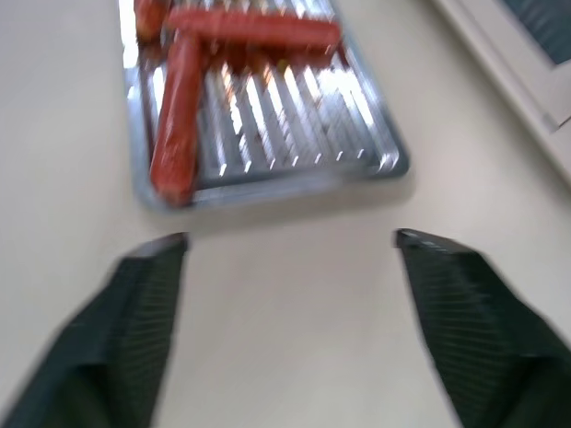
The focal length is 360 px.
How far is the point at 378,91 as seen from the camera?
0.22m

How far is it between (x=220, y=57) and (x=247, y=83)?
2.3cm

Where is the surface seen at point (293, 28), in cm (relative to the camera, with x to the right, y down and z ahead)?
(0.5, -11.1, 21.6)

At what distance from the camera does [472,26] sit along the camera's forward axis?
0.23m

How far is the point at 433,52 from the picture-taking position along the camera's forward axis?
0.855 ft

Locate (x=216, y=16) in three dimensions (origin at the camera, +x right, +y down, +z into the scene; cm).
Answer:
(-3.8, -11.1, 20.1)

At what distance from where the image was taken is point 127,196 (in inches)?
6.55

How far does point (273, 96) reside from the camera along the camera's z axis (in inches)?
8.18

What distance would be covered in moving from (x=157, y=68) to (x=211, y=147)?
0.06m

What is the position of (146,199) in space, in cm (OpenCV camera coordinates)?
(-6.4, -0.7, 16.6)

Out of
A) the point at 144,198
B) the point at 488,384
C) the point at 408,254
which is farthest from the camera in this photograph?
the point at 144,198

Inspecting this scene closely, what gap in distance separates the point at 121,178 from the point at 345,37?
16.9cm

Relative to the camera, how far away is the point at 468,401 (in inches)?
2.63

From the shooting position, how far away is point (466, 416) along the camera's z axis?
0.221 ft

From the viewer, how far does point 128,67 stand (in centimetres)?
19.2

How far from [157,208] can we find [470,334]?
0.442ft

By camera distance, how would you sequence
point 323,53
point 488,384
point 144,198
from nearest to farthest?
point 488,384 < point 144,198 < point 323,53

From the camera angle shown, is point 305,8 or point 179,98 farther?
point 305,8

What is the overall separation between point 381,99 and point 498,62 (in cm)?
7.4

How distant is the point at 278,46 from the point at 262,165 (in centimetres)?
8.6

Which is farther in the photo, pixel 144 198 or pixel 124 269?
pixel 144 198

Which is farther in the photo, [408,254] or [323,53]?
[323,53]

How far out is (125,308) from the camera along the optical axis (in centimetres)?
6.2
